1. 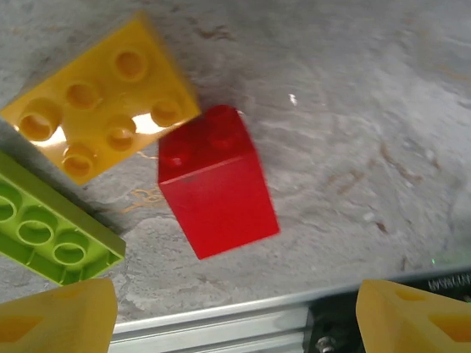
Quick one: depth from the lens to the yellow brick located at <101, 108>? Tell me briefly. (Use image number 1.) The yellow brick located at <101, 108> sits about 9.5 cm away.
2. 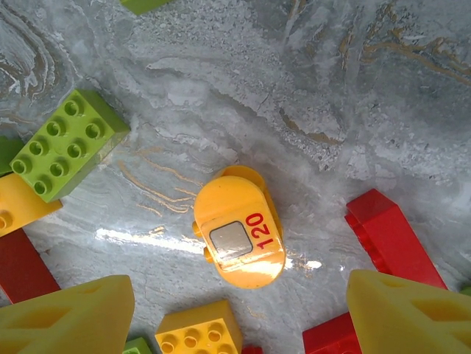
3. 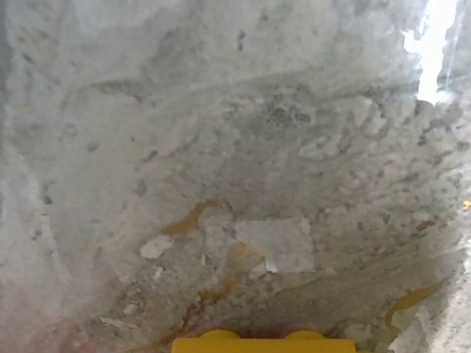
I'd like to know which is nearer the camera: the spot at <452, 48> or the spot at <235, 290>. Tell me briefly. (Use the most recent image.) It looks like the spot at <452, 48> is nearer.
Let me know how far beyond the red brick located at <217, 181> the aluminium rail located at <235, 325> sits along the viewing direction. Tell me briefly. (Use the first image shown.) That's about 10.6 cm.
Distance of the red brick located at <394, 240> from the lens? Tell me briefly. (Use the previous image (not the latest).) Maybe 14.0 cm.
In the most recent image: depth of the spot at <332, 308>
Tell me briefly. It's roughly 7.9 cm from the lens.
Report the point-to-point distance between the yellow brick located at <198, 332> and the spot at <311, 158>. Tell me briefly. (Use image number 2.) Somewhere around 12.7 cm.
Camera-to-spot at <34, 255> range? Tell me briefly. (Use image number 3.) Close to 7.5 cm.
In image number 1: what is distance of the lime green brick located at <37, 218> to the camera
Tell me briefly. 12.1 cm.
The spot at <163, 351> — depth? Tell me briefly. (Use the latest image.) Approximately 8.7 cm.
